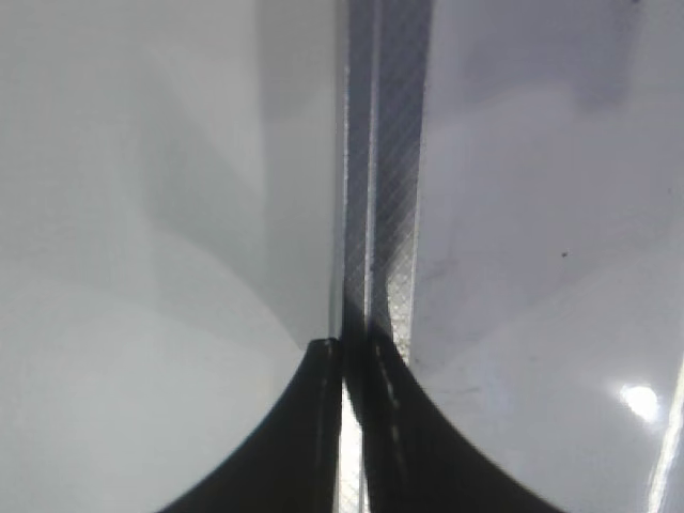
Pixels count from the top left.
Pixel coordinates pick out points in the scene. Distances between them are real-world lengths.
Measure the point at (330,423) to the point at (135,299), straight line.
Around 6.0 centimetres
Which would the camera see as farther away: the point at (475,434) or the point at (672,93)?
The point at (475,434)
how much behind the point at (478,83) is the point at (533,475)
Around 3.7 centimetres
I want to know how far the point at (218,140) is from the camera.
Around 11.0 centimetres
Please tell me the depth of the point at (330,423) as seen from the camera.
Around 8.4 centimetres
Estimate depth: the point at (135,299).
Around 12.0 centimetres
